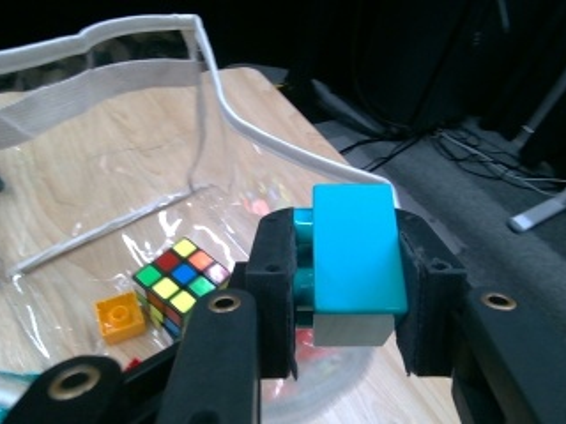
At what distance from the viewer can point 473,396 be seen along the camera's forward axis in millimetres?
63

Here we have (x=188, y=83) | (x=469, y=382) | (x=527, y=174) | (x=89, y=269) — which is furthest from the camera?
(x=527, y=174)

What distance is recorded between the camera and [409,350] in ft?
0.258

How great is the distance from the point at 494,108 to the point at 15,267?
85.55 inches

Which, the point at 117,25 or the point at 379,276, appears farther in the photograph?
the point at 117,25

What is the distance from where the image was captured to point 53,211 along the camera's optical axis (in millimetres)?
404

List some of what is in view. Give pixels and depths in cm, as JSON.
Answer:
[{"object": "teal block", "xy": [354, 249], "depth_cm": 8.9}]

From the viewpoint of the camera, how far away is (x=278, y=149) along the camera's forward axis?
0.215 meters

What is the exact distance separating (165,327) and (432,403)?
24.3 centimetres

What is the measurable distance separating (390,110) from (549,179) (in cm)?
83.3

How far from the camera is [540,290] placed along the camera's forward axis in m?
1.324

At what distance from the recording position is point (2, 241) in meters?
0.373

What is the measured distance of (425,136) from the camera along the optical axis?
6.040 ft

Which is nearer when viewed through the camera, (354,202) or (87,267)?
(354,202)

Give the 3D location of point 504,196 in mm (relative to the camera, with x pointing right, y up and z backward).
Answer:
(991, 67, -1654)

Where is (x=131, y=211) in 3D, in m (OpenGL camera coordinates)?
(-0.159, 0.001, -0.417)

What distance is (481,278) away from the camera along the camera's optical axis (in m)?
1.314

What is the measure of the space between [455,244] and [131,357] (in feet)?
4.342
